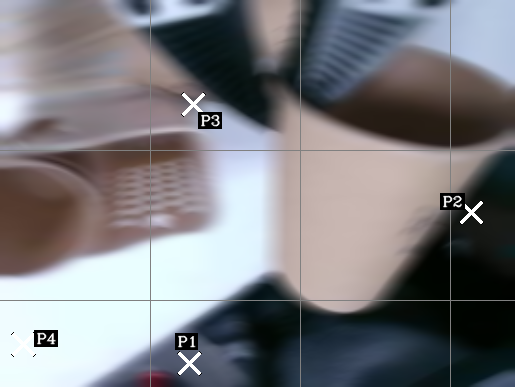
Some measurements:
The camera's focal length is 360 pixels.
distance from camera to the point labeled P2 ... 1038 mm.
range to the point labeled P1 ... 1467 mm.
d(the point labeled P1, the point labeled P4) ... 1178 mm.
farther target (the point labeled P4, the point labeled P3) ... The point labeled P4.
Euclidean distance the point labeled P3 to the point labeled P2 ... 968 mm.
